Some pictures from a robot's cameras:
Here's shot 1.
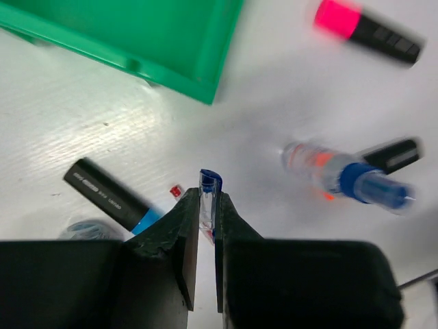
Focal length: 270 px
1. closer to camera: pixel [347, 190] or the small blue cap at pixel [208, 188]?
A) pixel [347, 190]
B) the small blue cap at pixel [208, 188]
B
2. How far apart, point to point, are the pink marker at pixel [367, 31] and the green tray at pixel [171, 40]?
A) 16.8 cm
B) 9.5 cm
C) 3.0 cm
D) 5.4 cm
A
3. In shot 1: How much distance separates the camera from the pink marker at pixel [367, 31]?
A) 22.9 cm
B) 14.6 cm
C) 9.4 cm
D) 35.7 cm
A
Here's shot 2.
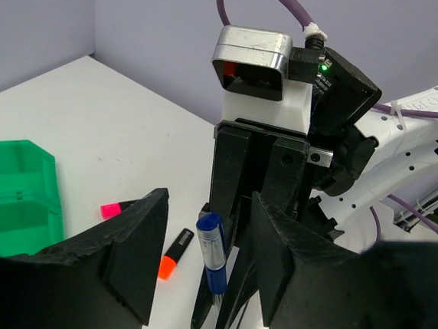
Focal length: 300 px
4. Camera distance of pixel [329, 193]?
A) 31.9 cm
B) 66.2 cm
A
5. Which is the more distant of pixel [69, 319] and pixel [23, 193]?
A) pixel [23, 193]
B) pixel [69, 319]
A
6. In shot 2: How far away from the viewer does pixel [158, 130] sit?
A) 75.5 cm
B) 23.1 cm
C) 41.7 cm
A
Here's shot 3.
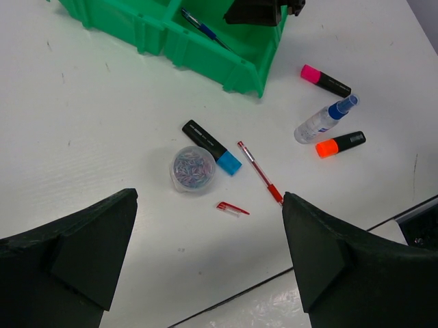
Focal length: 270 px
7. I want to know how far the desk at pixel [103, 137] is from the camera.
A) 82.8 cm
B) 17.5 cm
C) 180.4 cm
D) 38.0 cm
D
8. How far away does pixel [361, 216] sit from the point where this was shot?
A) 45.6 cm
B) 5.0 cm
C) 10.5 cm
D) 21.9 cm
A
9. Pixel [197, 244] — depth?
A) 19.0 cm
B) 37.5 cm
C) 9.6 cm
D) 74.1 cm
B
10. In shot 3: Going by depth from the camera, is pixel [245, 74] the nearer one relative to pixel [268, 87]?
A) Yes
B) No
A
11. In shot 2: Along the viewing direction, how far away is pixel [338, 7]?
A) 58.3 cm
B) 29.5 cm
A
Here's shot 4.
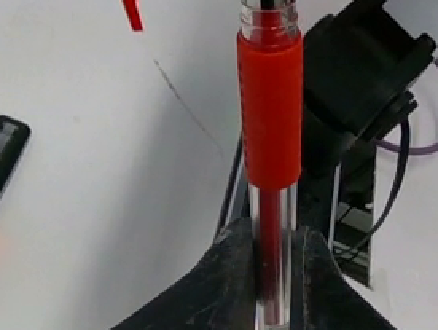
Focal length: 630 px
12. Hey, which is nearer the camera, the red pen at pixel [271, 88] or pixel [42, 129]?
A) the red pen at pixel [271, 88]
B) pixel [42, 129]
A
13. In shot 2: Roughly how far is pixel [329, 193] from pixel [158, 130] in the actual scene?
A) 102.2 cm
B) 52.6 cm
B
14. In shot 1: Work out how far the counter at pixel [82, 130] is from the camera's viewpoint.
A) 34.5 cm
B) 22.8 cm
B
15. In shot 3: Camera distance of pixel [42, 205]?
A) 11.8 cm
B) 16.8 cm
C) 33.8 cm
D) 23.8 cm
C
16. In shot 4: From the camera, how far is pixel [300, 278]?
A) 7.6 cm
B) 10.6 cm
B
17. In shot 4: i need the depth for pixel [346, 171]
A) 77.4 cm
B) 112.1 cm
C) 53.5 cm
C
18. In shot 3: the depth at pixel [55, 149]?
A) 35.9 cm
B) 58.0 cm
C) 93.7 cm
A
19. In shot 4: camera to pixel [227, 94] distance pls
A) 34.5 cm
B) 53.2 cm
B
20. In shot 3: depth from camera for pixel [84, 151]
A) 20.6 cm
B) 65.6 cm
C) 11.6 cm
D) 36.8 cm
D
